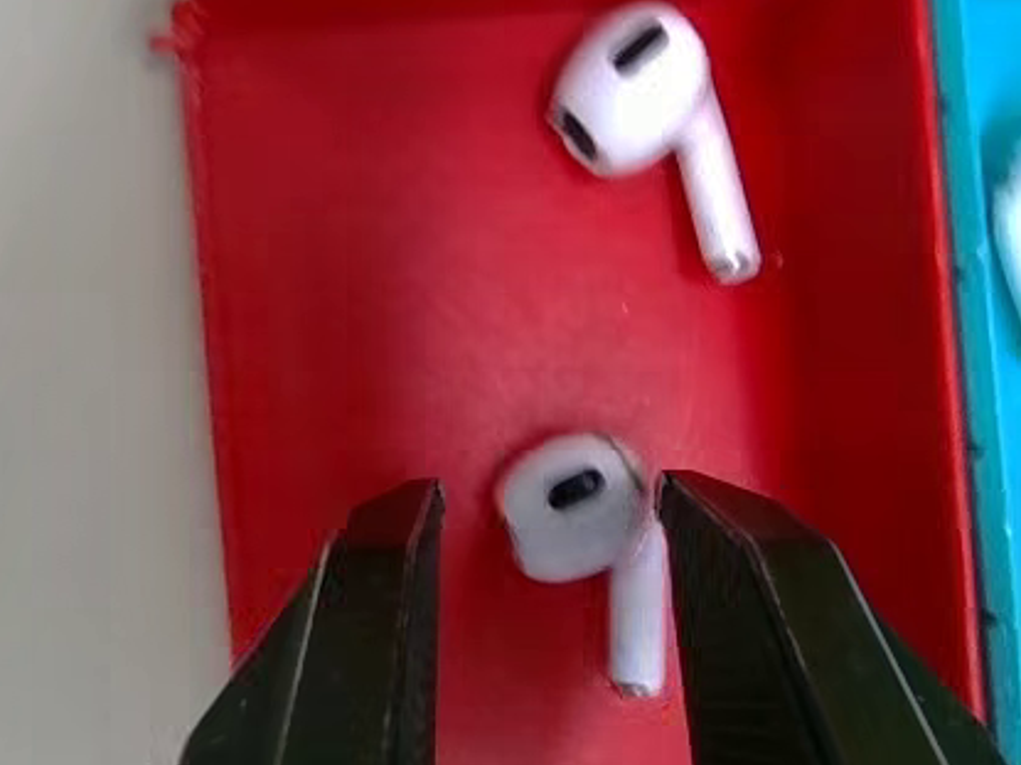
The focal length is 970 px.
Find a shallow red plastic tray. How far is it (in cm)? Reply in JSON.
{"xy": [431, 298], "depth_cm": 12.4}
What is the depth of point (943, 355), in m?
0.105
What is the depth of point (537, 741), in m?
0.123
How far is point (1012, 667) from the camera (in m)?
0.106
